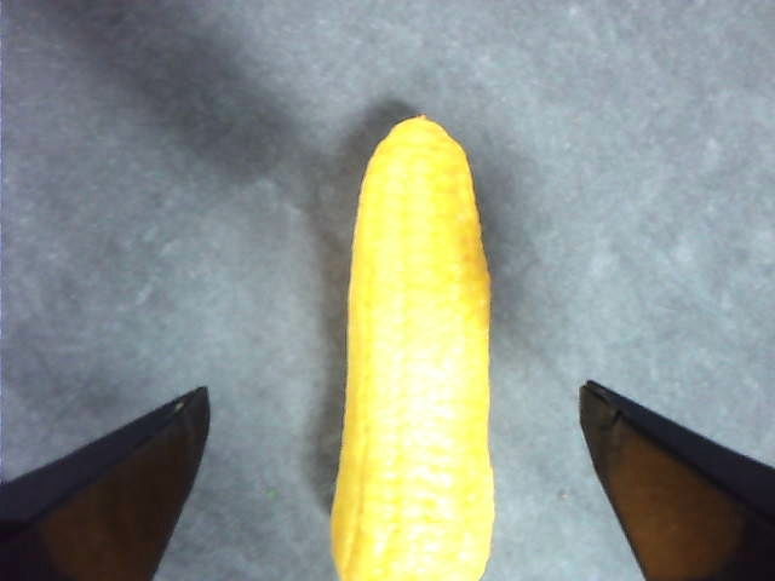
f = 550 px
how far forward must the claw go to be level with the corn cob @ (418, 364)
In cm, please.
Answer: 1.6 centimeters.
